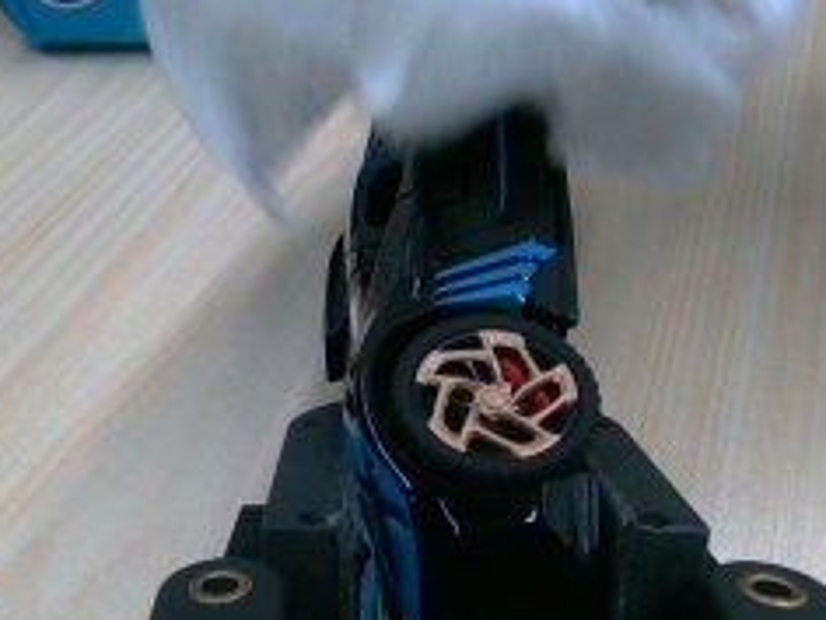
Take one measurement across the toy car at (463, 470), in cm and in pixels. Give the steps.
Actual size ≈ 2.4 cm
Edges: (353, 483), (583, 457)
Size in the image = √((583 - 353)² + (483 - 457)²) = 231 px
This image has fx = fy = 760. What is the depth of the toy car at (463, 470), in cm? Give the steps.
Distance = focal length × actual size / size in the image = 760 × 2.4 / 231 = 7.9 cm
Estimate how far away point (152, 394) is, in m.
0.17
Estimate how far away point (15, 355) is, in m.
0.17
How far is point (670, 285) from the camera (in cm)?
18.1
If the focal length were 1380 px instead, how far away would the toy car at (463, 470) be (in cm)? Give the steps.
Distance = focal length × actual size / size in the image = 1380 × 2.4 / 231 = 14.3 cm
